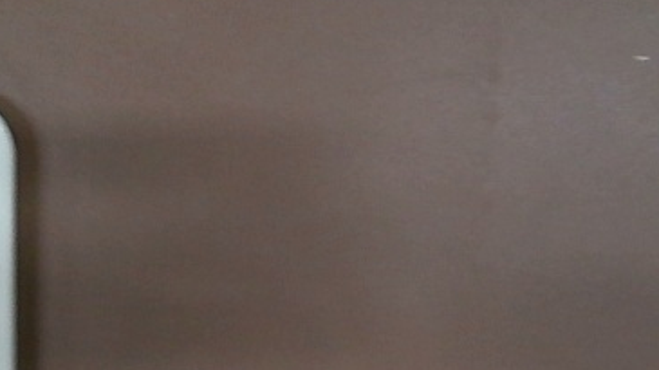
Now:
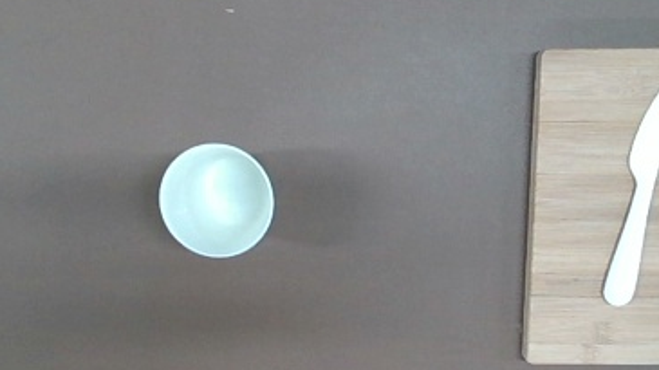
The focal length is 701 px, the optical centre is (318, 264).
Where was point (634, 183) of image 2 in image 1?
out of view
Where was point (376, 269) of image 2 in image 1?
out of view
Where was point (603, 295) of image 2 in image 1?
out of view
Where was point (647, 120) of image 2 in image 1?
out of view
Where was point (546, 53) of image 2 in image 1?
out of view
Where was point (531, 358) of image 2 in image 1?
out of view
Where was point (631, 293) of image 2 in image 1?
out of view
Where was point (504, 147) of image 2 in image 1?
out of view
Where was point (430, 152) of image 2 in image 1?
out of view
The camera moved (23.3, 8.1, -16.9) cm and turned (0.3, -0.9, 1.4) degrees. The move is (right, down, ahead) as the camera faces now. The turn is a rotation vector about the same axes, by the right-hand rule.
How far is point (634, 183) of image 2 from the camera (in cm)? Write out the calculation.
In image 1: out of view, so can't triangulate
Depth by eye: about 51.6 cm
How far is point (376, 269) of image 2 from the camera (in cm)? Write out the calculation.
In image 1: out of view, so can't triangulate
Depth by eye: about 55.2 cm
